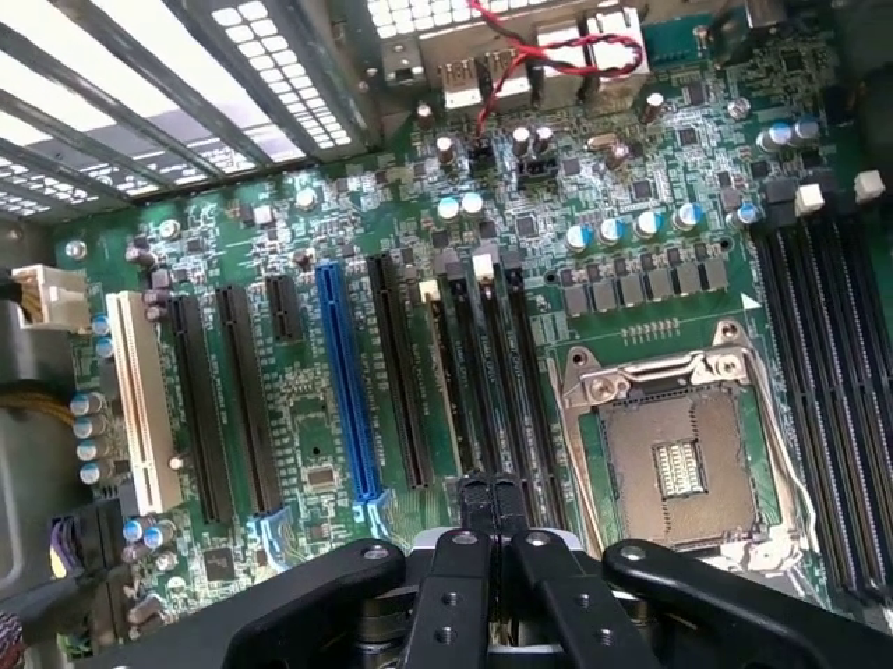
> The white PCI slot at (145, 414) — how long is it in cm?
8.5 cm
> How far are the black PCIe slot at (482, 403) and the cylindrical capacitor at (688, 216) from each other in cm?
10.2 cm
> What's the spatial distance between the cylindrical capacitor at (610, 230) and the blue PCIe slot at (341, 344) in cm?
10.9 cm
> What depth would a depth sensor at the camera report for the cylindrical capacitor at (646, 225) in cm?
20.0 cm
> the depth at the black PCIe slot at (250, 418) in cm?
20.8 cm
